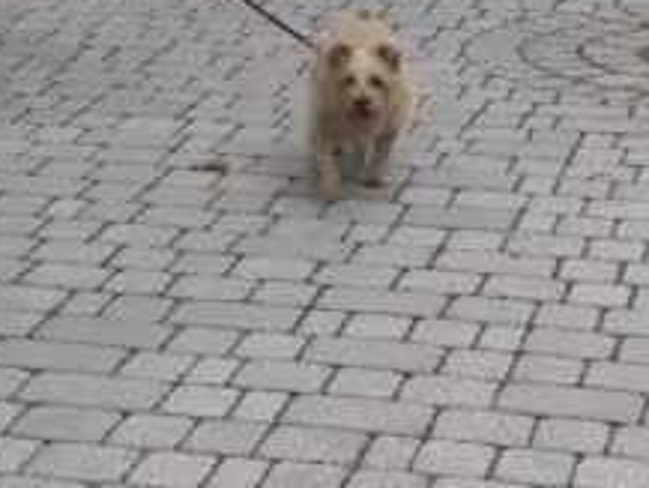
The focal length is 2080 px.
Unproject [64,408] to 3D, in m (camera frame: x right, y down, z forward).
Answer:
(-0.56, 0.35, 4.44)

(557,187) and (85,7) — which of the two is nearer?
(557,187)

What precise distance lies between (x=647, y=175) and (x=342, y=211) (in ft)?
3.18

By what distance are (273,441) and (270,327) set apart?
684mm

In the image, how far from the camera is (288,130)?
662 centimetres

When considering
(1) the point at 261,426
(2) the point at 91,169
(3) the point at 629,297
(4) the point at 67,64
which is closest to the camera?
(1) the point at 261,426

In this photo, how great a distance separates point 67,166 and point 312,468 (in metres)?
2.25

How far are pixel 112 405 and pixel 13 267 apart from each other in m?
0.97

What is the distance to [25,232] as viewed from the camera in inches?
220

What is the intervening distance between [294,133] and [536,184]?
89cm

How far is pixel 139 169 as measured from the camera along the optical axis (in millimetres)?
6186

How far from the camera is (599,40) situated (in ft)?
25.7

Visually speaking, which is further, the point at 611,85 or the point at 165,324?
the point at 611,85

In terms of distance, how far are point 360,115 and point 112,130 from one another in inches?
45.5

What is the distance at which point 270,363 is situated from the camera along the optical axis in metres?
4.72

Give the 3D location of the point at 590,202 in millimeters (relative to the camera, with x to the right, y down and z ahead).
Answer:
(752, -119, 5923)

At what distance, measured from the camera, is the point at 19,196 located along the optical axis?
19.4 feet

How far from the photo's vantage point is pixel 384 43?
584 cm

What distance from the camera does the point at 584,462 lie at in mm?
4217

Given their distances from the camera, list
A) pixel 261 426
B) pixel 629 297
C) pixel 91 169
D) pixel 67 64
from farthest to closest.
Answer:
pixel 67 64, pixel 91 169, pixel 629 297, pixel 261 426

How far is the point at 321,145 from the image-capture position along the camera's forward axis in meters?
5.86

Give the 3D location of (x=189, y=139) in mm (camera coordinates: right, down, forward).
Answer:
(-421, -327, 6503)

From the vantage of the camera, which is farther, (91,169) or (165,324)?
(91,169)
